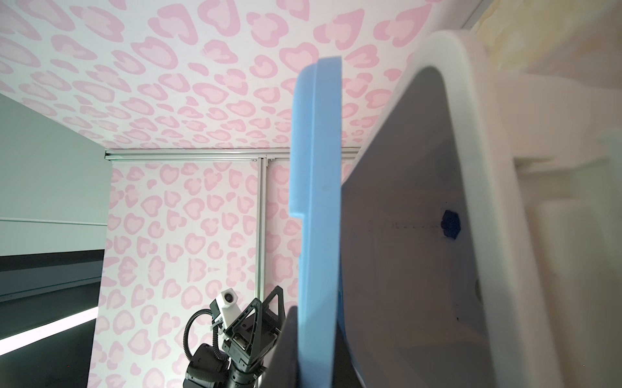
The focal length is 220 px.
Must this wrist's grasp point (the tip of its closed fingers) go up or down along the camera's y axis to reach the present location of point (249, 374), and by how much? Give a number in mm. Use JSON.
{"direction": "down", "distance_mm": 254}

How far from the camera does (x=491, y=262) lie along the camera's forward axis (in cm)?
7.1

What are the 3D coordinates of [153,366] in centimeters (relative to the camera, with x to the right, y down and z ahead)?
(-50.7, 52.1, 70.3)

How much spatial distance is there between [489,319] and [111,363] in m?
1.057

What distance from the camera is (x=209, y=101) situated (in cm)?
53.5

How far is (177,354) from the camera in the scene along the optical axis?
708mm

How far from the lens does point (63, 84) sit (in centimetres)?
47.9

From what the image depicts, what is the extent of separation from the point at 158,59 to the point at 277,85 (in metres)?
0.228

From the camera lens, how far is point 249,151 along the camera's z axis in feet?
2.565

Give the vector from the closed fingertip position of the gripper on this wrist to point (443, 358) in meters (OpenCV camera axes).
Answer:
(0.161, 0.132, 0.163)

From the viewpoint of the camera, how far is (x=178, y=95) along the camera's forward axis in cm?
51.5

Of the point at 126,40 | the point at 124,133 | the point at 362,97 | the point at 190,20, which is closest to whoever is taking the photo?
the point at 190,20

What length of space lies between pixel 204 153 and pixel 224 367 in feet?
2.048

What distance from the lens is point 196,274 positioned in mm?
748

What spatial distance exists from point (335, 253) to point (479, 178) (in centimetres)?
5.7

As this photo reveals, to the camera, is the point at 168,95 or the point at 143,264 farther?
the point at 143,264

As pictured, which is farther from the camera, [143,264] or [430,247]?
[143,264]

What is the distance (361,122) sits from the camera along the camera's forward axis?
0.624 m

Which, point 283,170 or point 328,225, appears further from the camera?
point 283,170

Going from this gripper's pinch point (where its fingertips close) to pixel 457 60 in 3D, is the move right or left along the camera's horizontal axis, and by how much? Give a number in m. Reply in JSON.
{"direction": "right", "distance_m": 0.059}

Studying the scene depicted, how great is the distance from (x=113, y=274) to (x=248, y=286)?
47.0 cm

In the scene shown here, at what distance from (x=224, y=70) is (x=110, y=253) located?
748 millimetres

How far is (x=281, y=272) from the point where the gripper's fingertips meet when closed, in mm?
691

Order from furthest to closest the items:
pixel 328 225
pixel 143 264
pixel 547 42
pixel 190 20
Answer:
pixel 143 264, pixel 190 20, pixel 547 42, pixel 328 225

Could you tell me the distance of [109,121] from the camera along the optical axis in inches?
24.18

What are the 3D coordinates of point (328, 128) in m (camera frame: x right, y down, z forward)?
(0.006, -0.020, 0.071)

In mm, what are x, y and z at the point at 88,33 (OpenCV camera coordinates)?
(-371, -254, 365)
